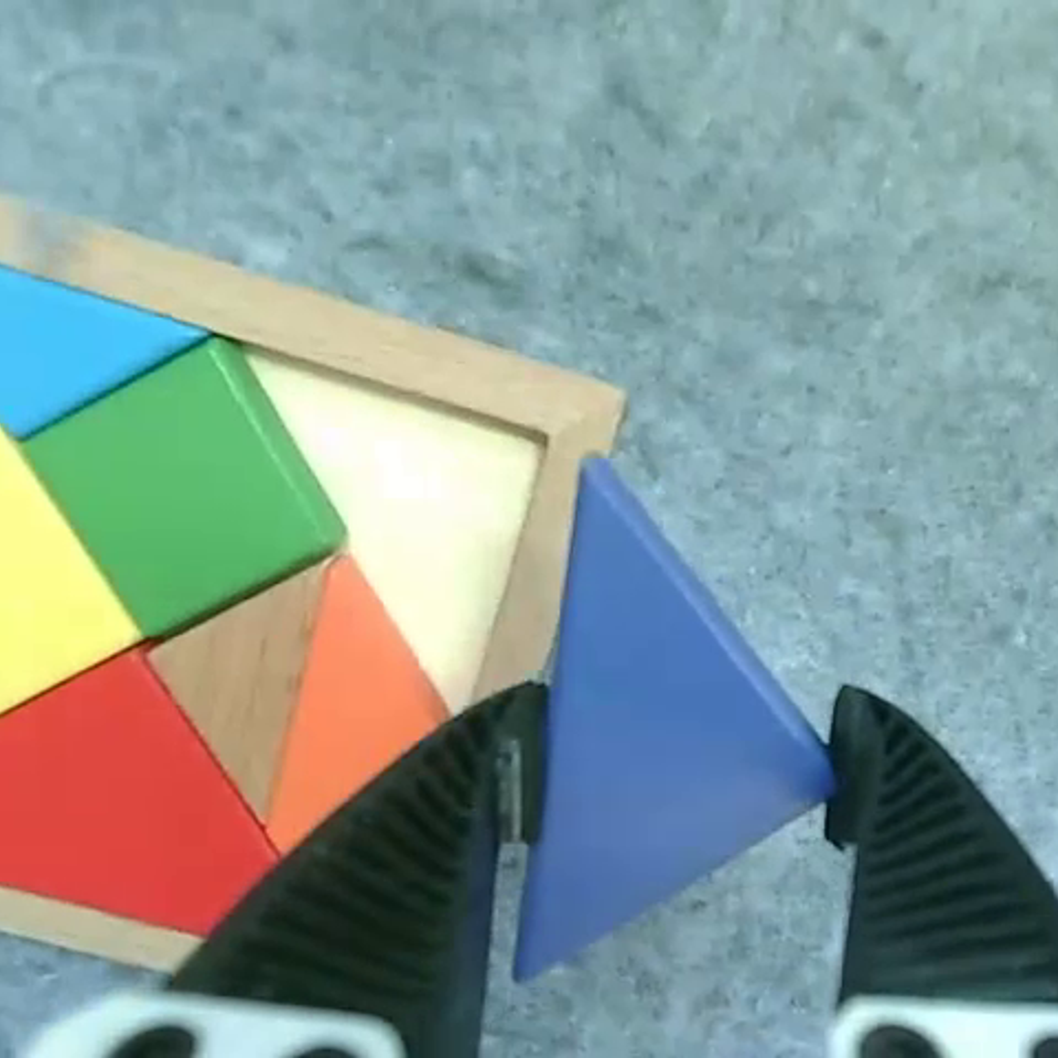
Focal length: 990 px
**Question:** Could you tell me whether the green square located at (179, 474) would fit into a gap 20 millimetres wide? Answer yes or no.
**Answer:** no

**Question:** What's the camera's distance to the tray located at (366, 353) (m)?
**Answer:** Close to 0.150 metres.

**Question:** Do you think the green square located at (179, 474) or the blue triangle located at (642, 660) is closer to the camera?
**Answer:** The blue triangle, I think.

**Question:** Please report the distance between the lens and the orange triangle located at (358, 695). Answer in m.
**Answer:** The orange triangle located at (358, 695) sits about 0.161 metres away.

